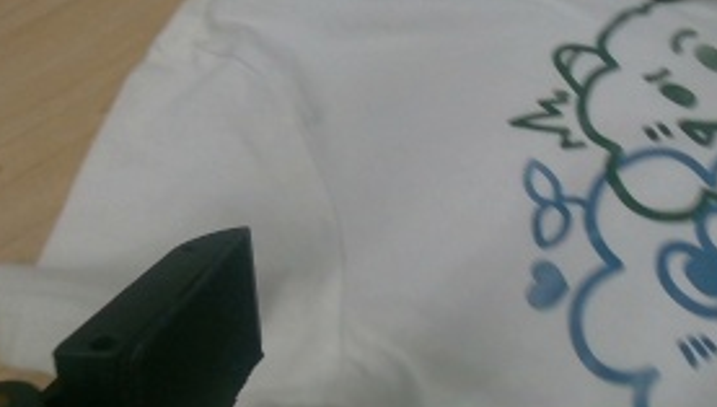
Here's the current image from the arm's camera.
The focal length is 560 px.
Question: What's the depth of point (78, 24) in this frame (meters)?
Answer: About 0.247 m.

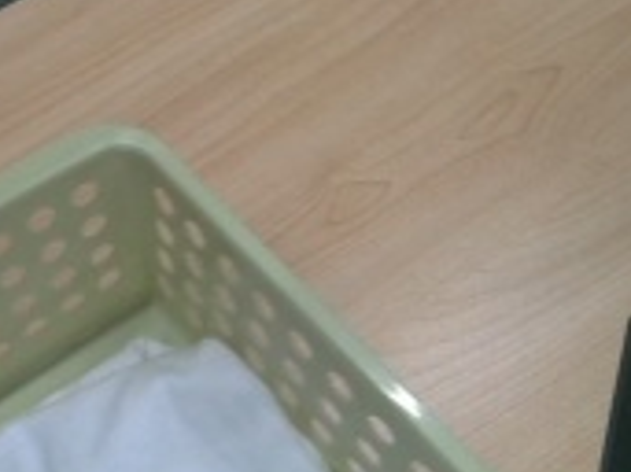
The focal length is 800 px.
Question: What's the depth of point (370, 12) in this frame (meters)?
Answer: About 0.384 m.

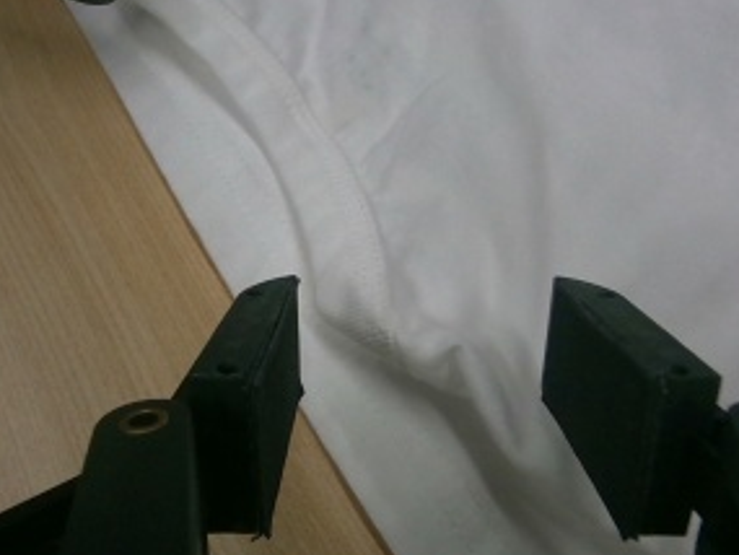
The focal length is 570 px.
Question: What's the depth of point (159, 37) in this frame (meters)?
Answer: About 0.169 m.

